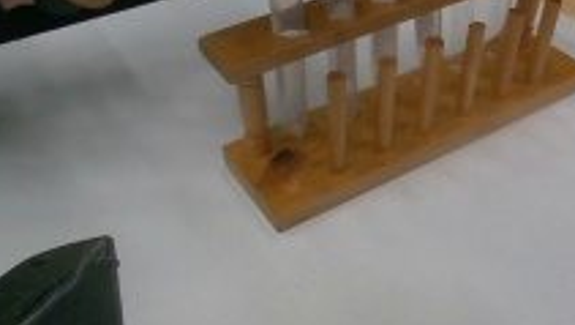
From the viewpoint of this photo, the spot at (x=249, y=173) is 13.1 in away.
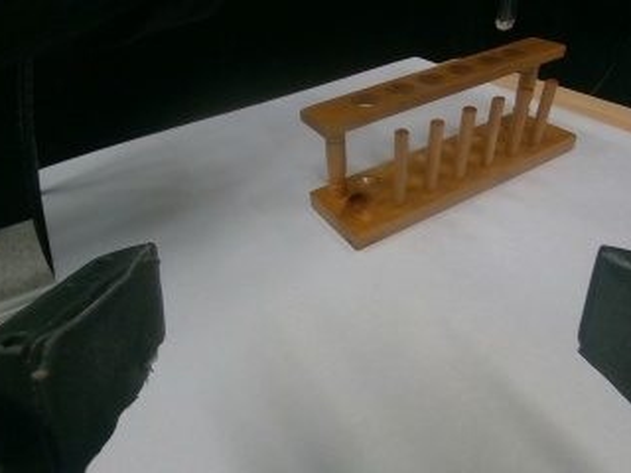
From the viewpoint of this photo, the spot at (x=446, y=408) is 8.3 in away.
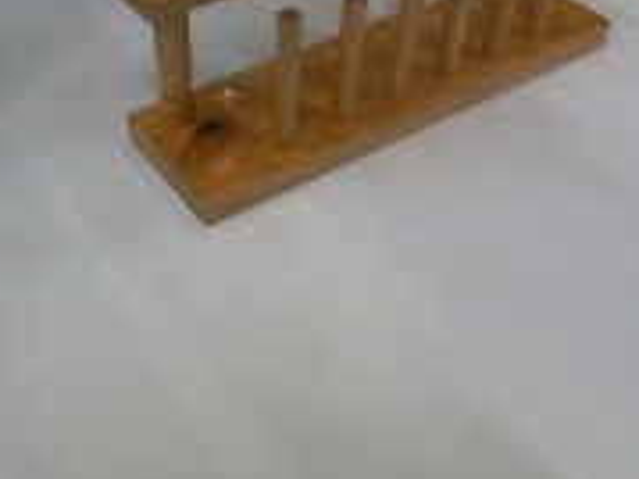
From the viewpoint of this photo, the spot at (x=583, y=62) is 15.8 in away.
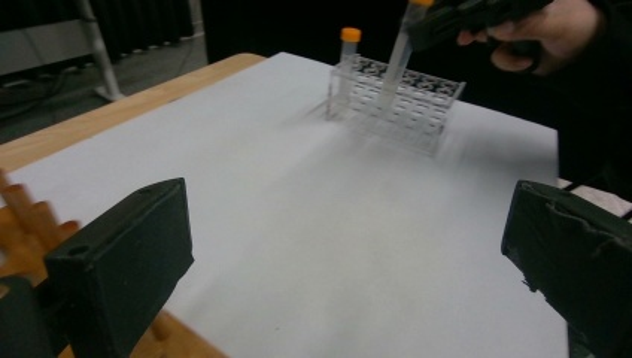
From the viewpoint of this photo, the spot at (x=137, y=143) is 14.8 in away.
